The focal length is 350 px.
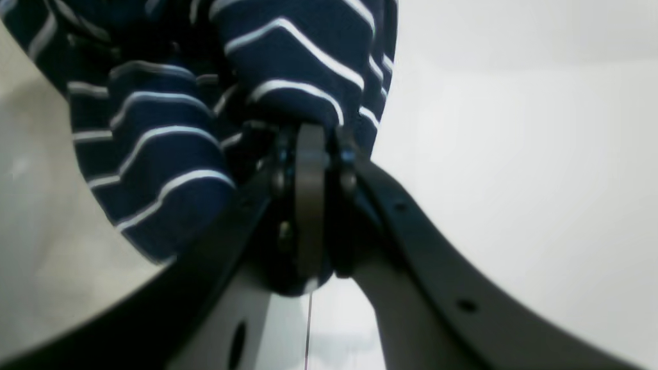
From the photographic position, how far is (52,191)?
20.9 cm

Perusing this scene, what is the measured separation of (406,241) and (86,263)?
0.223m

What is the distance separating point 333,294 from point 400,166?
0.108m

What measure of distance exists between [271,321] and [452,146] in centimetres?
18.9

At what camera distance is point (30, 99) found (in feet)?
0.676

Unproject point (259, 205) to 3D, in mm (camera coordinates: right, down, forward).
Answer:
(-17, 5, 84)

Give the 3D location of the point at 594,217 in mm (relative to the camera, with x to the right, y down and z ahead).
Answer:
(236, 29, 316)

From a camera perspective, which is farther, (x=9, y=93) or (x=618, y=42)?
(x=618, y=42)

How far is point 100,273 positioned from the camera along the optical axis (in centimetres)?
21.8

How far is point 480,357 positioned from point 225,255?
46mm

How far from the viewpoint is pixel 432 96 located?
0.276 metres

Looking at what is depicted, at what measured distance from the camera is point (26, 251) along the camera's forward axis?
0.206 metres

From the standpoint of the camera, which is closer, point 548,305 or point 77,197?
point 77,197

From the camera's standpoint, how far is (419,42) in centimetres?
27.3

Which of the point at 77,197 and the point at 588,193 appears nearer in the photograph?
the point at 77,197

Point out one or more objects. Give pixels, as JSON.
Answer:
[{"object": "t-shirt", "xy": [167, 141]}]

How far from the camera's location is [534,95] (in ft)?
0.984

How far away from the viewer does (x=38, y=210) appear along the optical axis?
8.16 inches
